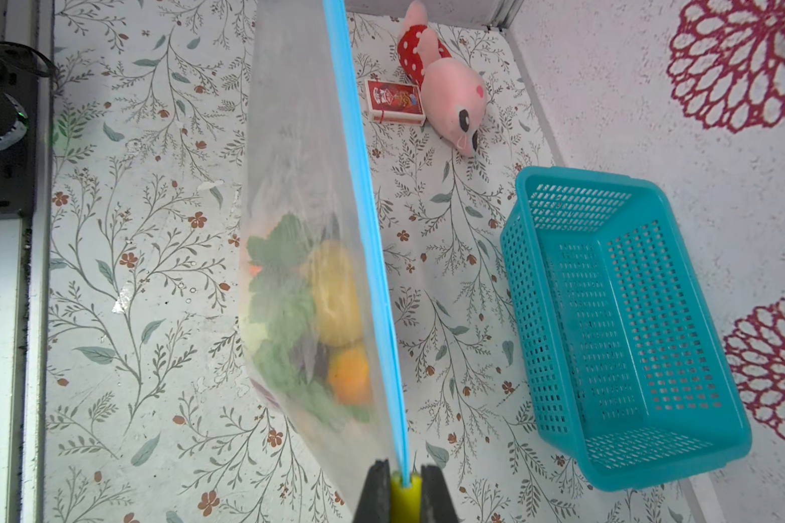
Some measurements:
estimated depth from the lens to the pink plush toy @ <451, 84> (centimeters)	46.5
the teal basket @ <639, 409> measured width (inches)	10.0
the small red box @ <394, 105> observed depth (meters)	0.508
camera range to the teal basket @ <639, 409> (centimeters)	49.4
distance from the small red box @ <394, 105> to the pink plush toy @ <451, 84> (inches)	3.6
